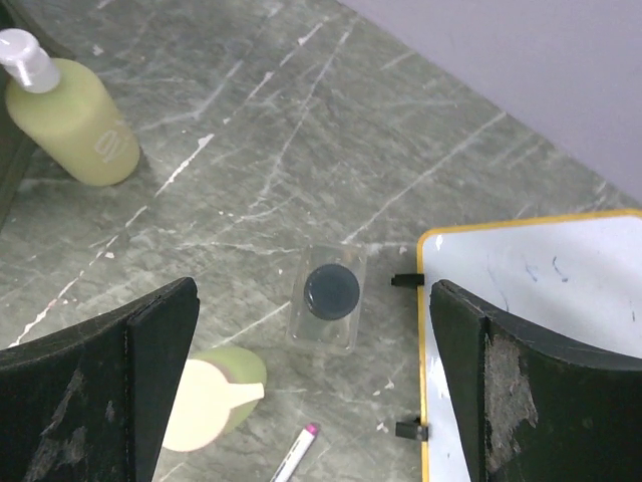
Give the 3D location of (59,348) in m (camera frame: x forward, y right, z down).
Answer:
(0.077, -0.053, 0.022)

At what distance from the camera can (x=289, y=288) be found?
16.69 inches

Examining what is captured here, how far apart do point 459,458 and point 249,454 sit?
197 millimetres

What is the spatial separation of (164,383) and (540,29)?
49.9 cm

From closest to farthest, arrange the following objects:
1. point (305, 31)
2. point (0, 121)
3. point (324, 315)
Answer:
1. point (324, 315)
2. point (0, 121)
3. point (305, 31)

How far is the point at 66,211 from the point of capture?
16.37 inches

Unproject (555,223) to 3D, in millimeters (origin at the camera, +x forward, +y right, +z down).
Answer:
(375, 217, -14)

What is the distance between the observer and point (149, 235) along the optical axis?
0.420 metres

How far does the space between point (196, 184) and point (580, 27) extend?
1.443ft

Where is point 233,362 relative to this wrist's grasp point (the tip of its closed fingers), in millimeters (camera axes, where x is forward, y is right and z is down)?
(127, -64, 70)

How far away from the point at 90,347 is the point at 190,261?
35.2cm

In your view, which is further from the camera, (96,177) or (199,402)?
(96,177)

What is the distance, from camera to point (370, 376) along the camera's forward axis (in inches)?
16.11

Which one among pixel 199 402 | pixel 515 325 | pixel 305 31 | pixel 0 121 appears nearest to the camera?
pixel 515 325

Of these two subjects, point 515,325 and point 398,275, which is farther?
point 398,275

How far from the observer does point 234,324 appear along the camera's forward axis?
40.6cm

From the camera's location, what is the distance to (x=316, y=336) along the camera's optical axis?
0.255 meters

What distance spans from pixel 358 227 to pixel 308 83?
0.655ft

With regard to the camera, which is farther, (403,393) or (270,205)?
(270,205)

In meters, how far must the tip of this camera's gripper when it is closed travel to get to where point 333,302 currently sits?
0.099

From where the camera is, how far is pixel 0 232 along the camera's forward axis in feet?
1.315

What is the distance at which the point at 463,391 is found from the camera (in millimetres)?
116

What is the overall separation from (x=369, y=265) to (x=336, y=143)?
15.6 cm

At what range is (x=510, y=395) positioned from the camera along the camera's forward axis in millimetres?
88

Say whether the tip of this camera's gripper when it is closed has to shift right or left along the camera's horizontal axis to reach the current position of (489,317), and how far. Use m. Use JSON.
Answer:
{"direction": "right", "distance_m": 0.045}

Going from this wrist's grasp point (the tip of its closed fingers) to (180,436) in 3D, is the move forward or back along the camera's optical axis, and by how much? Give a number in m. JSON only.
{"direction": "forward", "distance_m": 0.061}

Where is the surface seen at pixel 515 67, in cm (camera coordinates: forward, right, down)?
(48.0, 22.9, -20.9)
